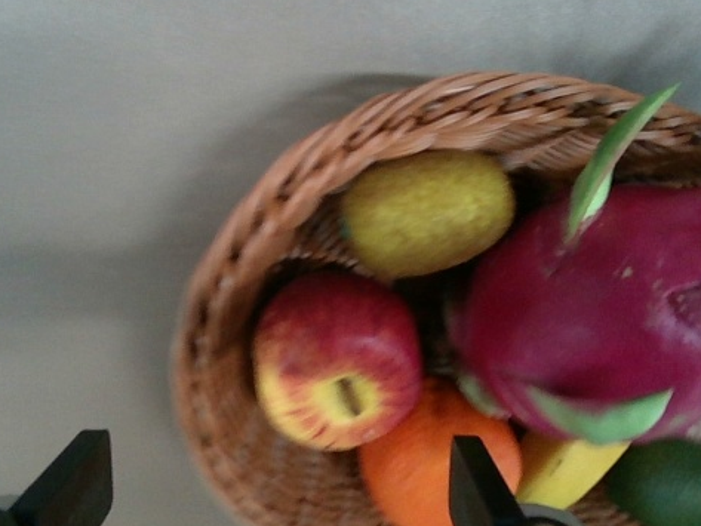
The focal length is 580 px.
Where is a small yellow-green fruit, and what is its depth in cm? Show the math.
Position in the image: (427, 211)
Edge pixels: (343, 233), (513, 193)
Size in the image = √((513 − 343)² + (233 − 193)²) = 175 px
Real size ≈ 6.6 cm
Depth = focal length × real size ÷ size in the image = 580 × 6.6 ÷ 175 = 21.9 cm
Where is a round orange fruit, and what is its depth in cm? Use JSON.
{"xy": [432, 470], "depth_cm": 24.2}
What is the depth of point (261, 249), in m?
0.205
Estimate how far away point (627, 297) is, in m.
0.184
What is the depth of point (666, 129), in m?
0.210
